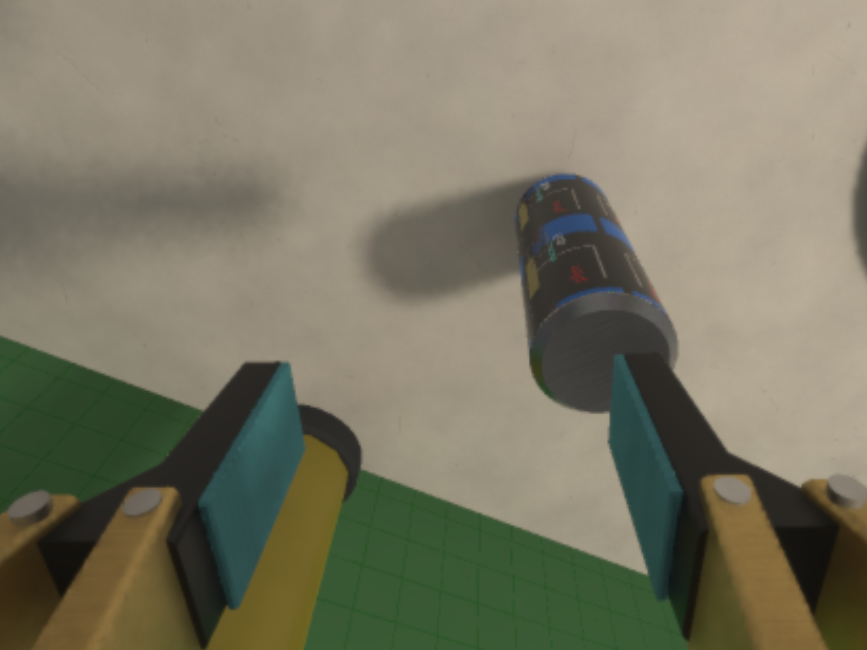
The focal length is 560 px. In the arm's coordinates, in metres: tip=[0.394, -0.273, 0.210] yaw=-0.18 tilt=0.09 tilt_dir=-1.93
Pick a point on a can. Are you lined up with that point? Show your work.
Can: pixel (583, 294)
Where the gripper would land: (475, 139)
Gap right in the image ≈ 0.039 m
Gap up in the image ≈ -0.019 m
Image right, in the arm's axes = (cos(yaw), sin(yaw)) = (cos(-0.18), sin(-0.18)) = (0.984, -0.179)
Image up, in the arm's axes = (-sin(yaw), cos(yaw)) = (0.179, 0.984)
Move = gap right × image right + gap up × image up = 0.039 × (0.984, -0.179) + (-0.019) × (0.179, 0.984) = (0.035, -0.026) m
Target = tip + move = (0.394, -0.273) + (0.035, -0.026) = (0.429, -0.299) m
Length of the move = √(0.035² + (-0.026)²) = 0.044 m
Lined up (within 0.02 m)? 0.044 ≥ 0.02, so no
